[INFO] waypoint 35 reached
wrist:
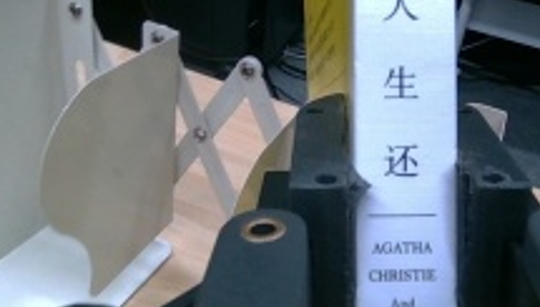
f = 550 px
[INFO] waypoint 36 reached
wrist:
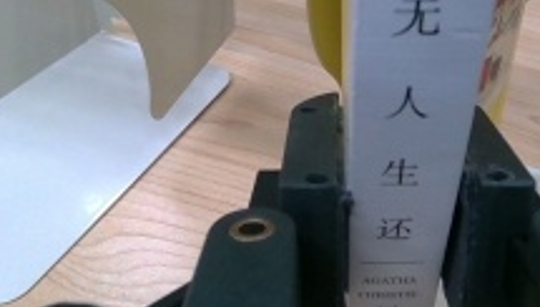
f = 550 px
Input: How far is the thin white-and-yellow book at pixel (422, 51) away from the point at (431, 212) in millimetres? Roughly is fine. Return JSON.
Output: {"answer_mm": 25}
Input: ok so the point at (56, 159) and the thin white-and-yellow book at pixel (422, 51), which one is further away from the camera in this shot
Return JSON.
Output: {"answer": "point at (56, 159)"}
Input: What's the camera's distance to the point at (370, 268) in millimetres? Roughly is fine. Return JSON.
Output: {"answer_mm": 81}
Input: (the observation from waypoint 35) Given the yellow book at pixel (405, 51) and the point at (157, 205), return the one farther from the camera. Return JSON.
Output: {"answer": "point at (157, 205)"}
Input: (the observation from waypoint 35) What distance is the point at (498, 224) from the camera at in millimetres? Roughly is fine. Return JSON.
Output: {"answer_mm": 73}
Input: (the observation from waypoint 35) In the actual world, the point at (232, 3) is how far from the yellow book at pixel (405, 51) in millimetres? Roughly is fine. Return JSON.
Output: {"answer_mm": 1601}
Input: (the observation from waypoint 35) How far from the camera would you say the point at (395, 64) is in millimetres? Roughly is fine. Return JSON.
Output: {"answer_mm": 78}
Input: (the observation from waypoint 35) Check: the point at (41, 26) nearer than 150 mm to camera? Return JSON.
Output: {"answer": false}
